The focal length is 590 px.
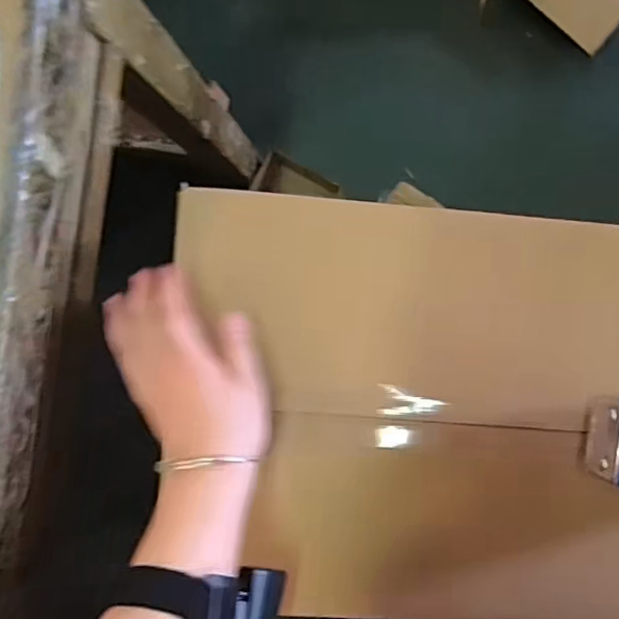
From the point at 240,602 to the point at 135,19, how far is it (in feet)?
1.722

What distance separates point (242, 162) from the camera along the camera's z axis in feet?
3.304

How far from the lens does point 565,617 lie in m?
0.448

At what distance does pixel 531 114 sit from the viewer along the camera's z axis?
1.050 meters

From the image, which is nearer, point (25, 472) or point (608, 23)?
point (25, 472)

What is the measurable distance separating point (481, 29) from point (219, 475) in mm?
982

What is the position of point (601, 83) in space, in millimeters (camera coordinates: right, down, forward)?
(520, -399, 980)

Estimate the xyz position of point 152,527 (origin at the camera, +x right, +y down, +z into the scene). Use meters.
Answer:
(-0.085, 0.126, 0.362)

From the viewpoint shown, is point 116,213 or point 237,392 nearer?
point 237,392

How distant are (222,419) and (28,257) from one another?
156mm

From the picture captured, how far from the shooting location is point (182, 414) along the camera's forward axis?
1.315 feet

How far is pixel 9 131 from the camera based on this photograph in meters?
0.402

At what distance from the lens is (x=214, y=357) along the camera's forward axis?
15.77 inches

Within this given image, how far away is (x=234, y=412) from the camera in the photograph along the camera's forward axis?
396 mm

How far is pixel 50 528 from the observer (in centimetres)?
54.4

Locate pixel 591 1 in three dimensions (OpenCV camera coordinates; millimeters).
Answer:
(478, -519, 942)

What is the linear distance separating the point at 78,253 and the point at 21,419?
188mm

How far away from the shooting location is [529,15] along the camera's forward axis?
101.0cm

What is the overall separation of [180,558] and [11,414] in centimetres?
15.3

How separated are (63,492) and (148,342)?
22.3 cm
